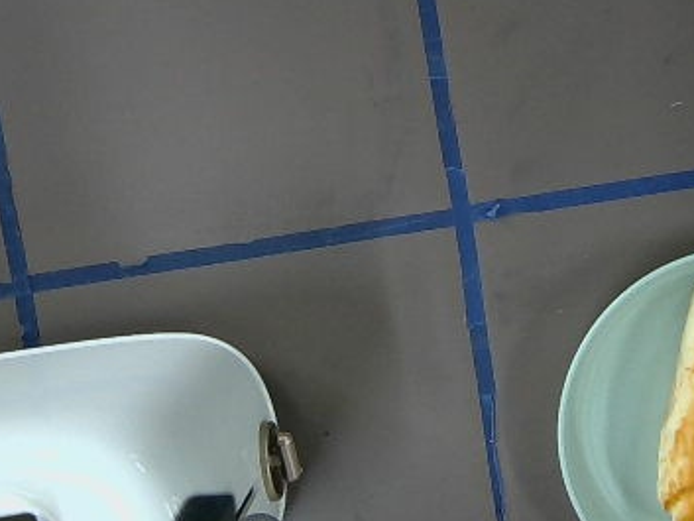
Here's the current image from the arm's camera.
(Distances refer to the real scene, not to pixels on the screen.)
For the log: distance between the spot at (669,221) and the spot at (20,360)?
35.9 cm
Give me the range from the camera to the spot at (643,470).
50.8 cm
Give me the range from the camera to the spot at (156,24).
49.6 cm
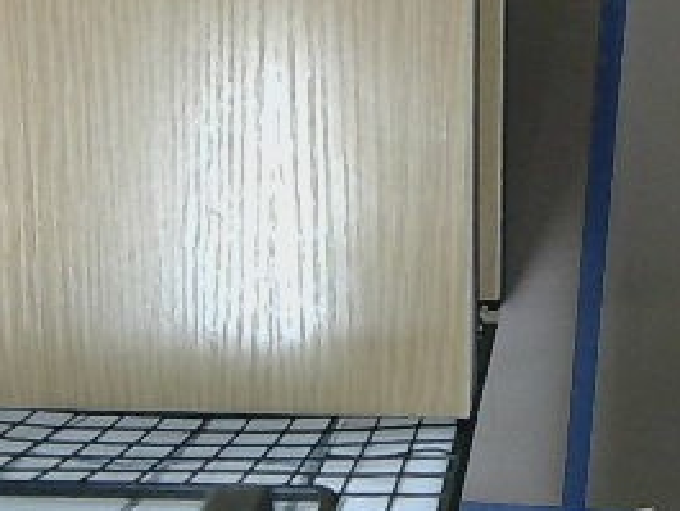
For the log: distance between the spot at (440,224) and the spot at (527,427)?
9.4 cm
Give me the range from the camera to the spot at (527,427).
48.1 cm
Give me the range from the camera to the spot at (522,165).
46.3 cm
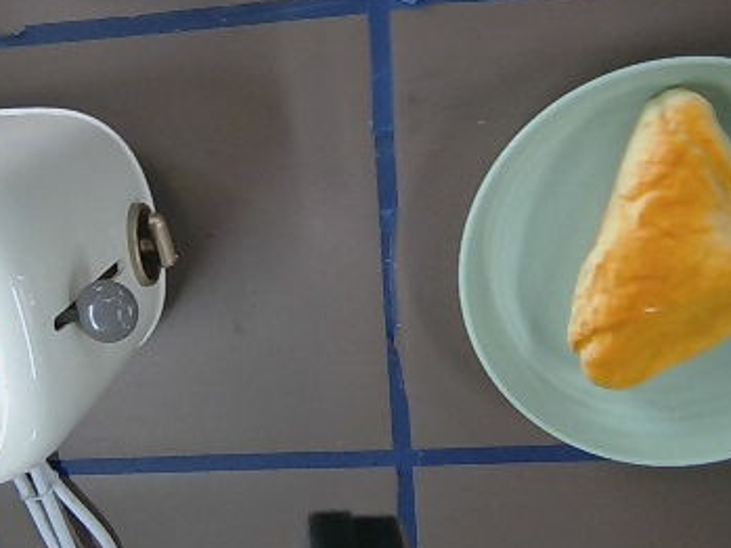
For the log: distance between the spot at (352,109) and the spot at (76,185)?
14.0 cm
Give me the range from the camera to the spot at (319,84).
46.6 cm
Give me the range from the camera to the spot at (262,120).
47.3 cm
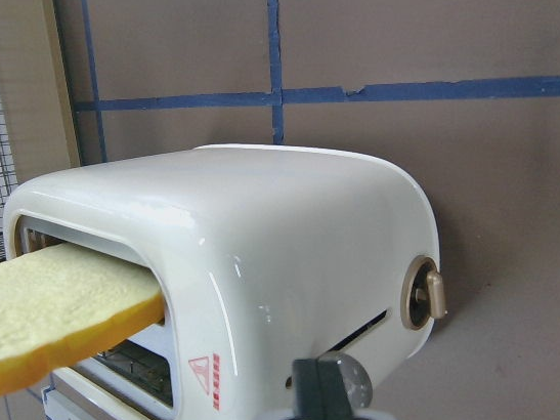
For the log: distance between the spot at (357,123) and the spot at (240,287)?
16.6 cm
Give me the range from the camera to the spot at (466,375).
28.9 cm
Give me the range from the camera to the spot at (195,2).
37.0 cm
